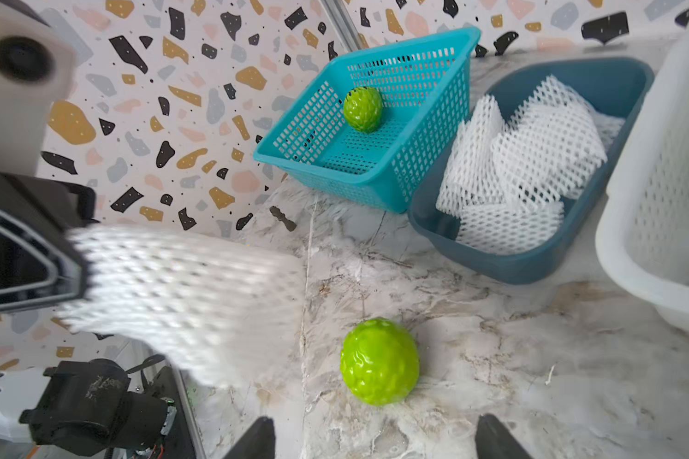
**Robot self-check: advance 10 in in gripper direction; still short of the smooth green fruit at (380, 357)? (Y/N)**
N.

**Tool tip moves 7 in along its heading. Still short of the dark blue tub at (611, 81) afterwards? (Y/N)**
Y.

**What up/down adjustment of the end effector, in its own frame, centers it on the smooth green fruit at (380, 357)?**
4.1 in down.

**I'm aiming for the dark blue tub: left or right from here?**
Right.

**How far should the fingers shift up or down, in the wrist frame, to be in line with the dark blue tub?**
3.7 in up.

